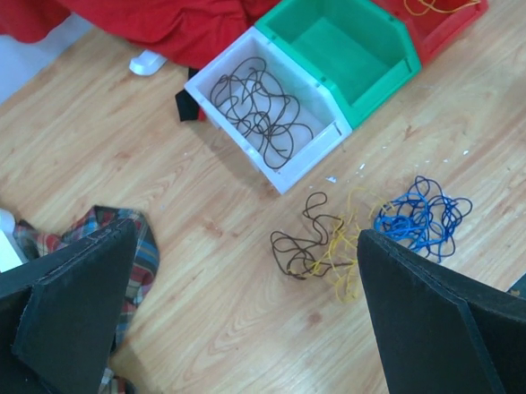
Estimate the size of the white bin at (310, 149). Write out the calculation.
Real span ≈ 18.5 cm
Edges: (220, 55), (321, 159)
Span in pixels = √((321 - 220)² + (159 - 55)²) = 145 px
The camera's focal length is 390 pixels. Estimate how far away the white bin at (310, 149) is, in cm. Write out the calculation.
Distance = focal length · real span / span in pixels = 390 · 18.5 / 145 = 49.8 cm
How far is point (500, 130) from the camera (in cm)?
47.6
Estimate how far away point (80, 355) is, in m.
0.103
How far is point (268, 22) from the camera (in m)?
0.499
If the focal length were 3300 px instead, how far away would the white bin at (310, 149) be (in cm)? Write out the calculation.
Distance = focal length · real span / span in pixels = 3300 · 18.5 / 145 = 421.0 cm
